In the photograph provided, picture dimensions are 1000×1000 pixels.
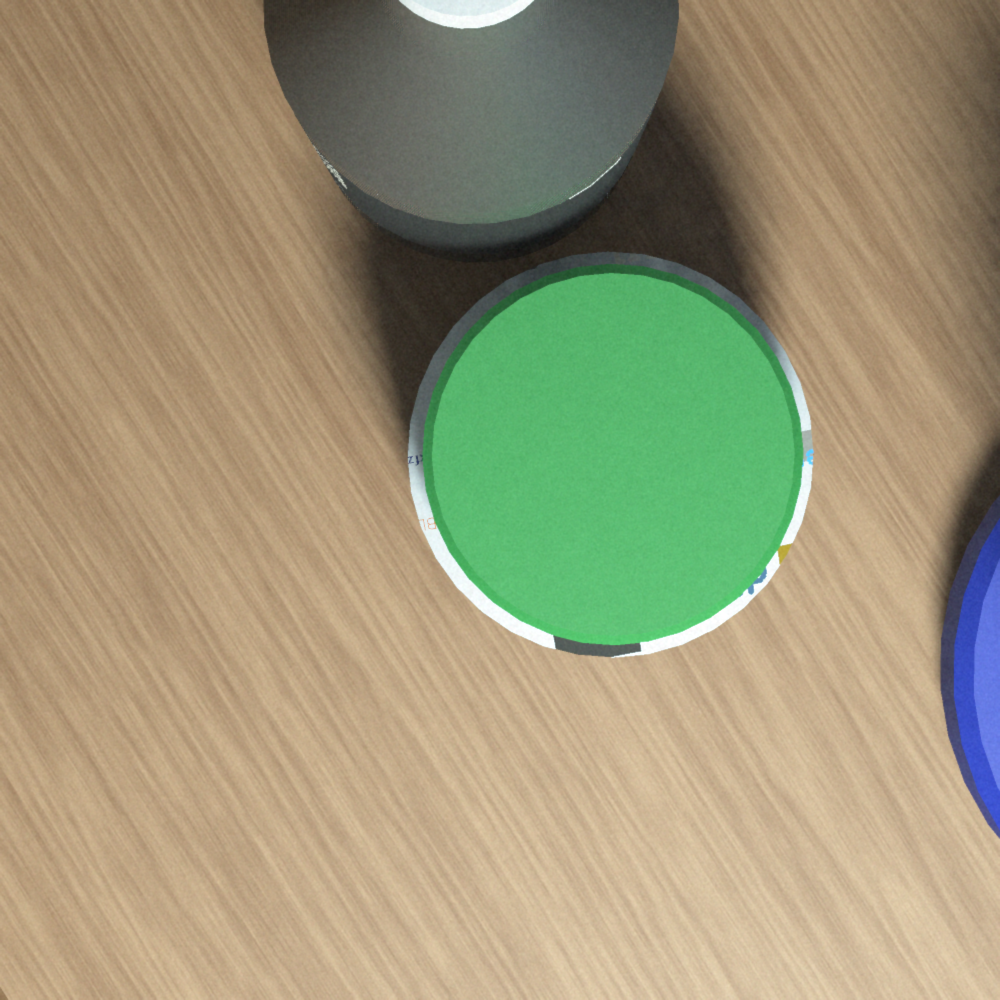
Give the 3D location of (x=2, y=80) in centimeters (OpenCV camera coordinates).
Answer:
(-11.4, -9.6, 91.0)

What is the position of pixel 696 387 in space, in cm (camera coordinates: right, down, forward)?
(4.0, -2.3, 81.5)

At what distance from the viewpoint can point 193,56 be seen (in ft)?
2.985

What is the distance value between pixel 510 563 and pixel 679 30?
0.518 ft

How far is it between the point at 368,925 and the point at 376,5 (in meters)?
0.299

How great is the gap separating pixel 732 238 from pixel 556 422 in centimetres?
11.3

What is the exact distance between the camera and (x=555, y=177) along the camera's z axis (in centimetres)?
71.8

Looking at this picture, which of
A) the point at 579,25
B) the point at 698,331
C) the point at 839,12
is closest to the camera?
the point at 579,25

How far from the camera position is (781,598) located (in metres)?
0.911

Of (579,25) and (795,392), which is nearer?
(579,25)

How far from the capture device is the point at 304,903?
912mm

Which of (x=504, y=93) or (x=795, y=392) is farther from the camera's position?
(x=795, y=392)

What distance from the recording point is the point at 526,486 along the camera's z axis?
32.09 inches

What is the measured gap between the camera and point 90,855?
0.912m

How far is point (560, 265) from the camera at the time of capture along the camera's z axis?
2.734ft

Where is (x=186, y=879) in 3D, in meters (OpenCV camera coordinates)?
(-0.072, 0.087, 0.912)

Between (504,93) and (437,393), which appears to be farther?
(437,393)

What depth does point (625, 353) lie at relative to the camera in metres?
0.815

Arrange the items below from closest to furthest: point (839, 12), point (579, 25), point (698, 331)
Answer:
point (579, 25)
point (698, 331)
point (839, 12)

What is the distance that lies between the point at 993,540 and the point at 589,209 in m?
0.117

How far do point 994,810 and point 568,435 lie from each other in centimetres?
14.1

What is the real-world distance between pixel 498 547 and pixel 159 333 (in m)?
0.132

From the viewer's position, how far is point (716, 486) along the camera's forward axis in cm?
81.5
